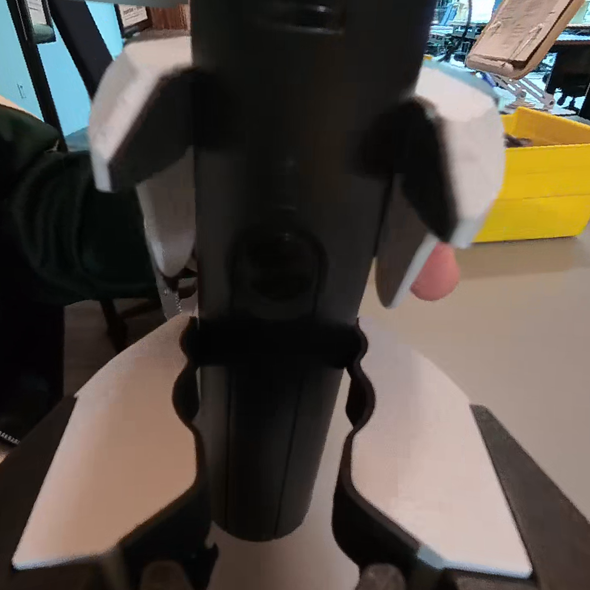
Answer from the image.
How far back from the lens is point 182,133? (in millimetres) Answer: About 90 mm.
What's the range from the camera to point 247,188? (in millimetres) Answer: Point 247,188 sits about 90 mm away.
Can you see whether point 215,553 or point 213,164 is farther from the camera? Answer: Point 215,553 is farther.
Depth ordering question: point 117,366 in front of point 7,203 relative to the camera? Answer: Yes.
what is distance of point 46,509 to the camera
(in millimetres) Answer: It's roughly 64 mm from the lens.
